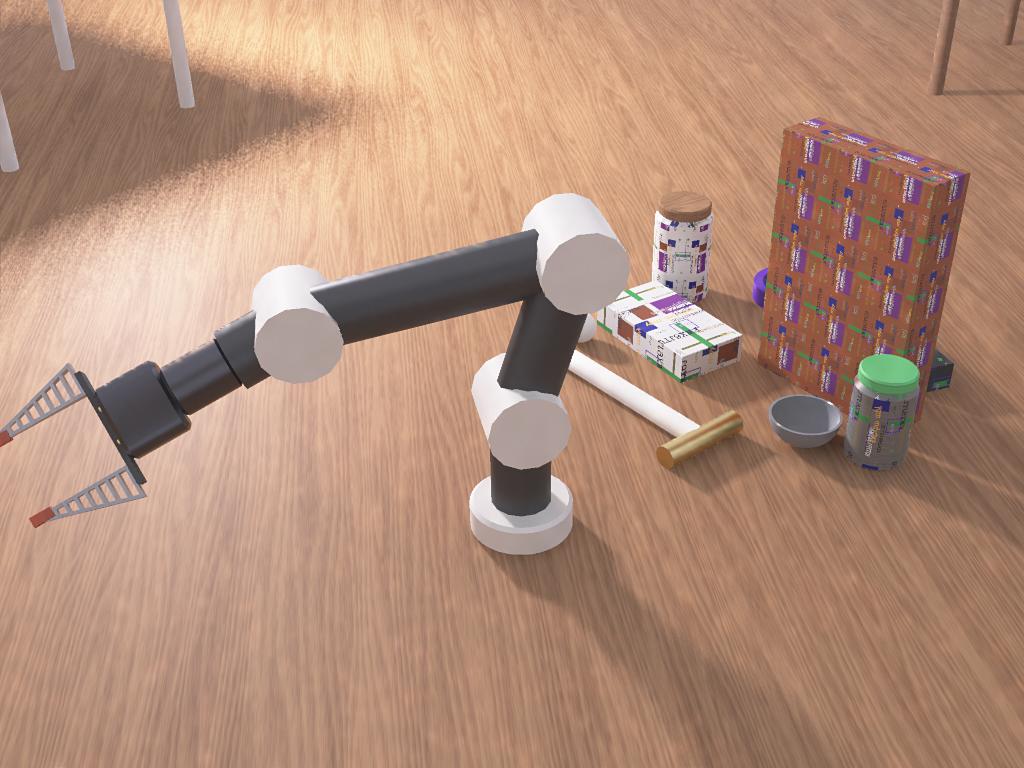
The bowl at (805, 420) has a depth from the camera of 1.40 m.
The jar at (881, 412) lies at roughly 1.28 m from the camera.
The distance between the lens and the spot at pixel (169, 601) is 1.17 m.
